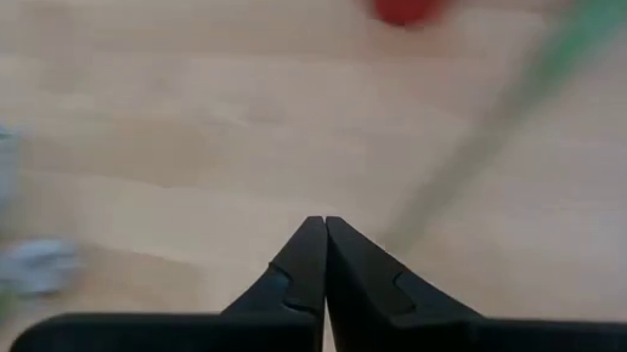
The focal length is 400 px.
- camera range to pixel (465,264): 21.7 cm
- blurred green stem (x, y): (507,100)
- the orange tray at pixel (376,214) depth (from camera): not in this picture
